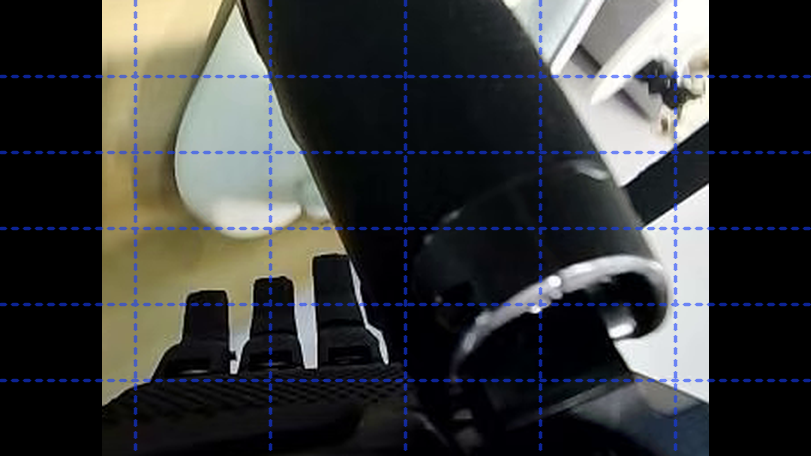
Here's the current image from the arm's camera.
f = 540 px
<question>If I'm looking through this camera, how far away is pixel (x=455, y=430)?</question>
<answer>59mm</answer>
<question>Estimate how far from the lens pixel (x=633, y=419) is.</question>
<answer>60mm</answer>
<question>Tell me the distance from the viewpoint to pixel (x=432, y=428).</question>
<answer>61mm</answer>
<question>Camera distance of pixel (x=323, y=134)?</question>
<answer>68mm</answer>
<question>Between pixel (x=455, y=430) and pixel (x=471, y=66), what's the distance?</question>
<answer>41mm</answer>
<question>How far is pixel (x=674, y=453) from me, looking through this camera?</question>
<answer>60mm</answer>
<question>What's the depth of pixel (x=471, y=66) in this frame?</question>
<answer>65mm</answer>
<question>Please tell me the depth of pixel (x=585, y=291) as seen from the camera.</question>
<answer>63mm</answer>
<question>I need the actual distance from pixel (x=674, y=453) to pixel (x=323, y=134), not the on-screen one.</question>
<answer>53mm</answer>
